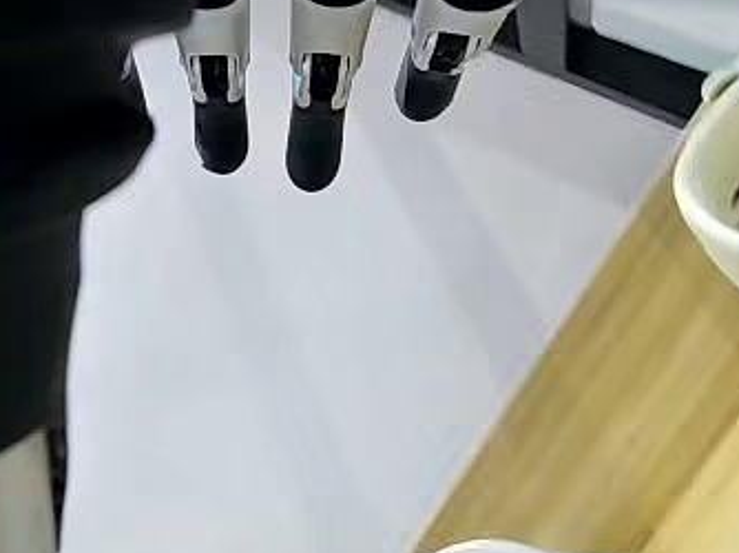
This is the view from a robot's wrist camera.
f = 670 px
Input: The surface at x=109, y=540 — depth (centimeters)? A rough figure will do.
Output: 47
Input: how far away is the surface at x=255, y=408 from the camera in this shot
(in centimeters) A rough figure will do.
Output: 44
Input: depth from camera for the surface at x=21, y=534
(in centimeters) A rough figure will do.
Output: 6
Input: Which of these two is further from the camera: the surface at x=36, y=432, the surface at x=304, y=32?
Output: surface at x=304, y=32
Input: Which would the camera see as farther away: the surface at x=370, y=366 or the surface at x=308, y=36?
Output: surface at x=370, y=366
